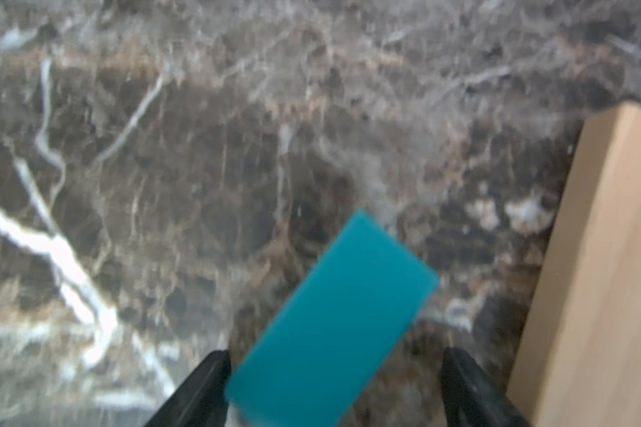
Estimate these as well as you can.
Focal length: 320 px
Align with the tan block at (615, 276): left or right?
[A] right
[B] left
A

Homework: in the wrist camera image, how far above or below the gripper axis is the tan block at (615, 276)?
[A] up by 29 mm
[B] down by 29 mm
A

